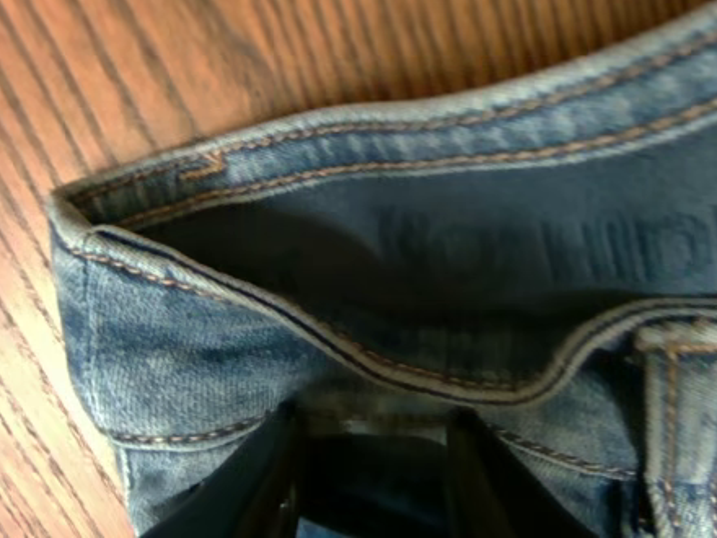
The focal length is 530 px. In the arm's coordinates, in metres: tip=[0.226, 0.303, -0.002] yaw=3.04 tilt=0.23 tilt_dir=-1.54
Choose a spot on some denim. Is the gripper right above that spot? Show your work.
Denim: at (571, 250)
Spot straight below the gripper: (374, 433)
Error right in the image: about 0.029 m
Error up in the image: about 0.036 m
Image right, in the arm's axes = (cos(yaw), sin(yaw)) = (cos(3.04), sin(3.04)) = (-0.995, 0.101)
Image up, in the arm's axes = (-sin(yaw), cos(yaw)) = (-0.101, -0.995)
Move = error right * image right + error up * image up = 0.029 * (-0.995, 0.101) + 0.036 * (-0.101, -0.995) = (-0.032, -0.033) m
Target = tip + move = (0.226, 0.303) + (-0.032, -0.033) = (0.194, 0.270) m
Distance to move = sqrt((-0.032)^2 + (-0.033)^2) = 0.046 m
Lined up (within 0.02 m)? 0.046 >= 0.02, so no
